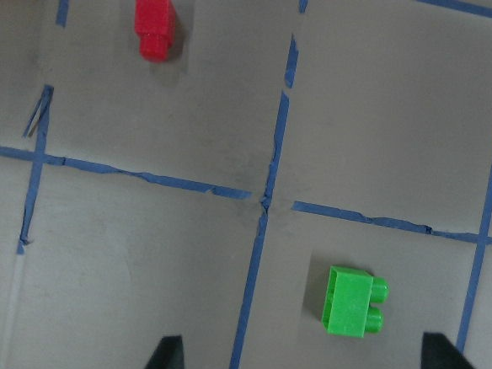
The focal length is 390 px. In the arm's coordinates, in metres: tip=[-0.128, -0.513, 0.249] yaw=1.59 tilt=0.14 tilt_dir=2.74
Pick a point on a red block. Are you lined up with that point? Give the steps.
Red block: pixel (154, 14)
Spot straight below the gripper: (271, 264)
Offset right in the picture ≈ -0.106 m
Offset up in the picture ≈ 0.243 m
Picture right, in the arm's axes = (cos(yaw), sin(yaw)) = (cos(1.59), sin(1.59)) = (-0.019, 1.000)
Picture up, in the arm's axes = (-sin(yaw), cos(yaw)) = (-1.000, -0.019)
Move = offset right * picture right + offset up * picture up = -0.106 * (-0.019, 1.000) + 0.243 * (-1.000, -0.019) = (-0.241, -0.111) m
Target = tip + move = (-0.128, -0.513) + (-0.241, -0.111) = (-0.369, -0.624) m
Length of the move = sqrt((-0.241)^2 + (-0.111)^2) = 0.265 m
Lined up (within 0.02 m)? 0.265 >= 0.02, so no
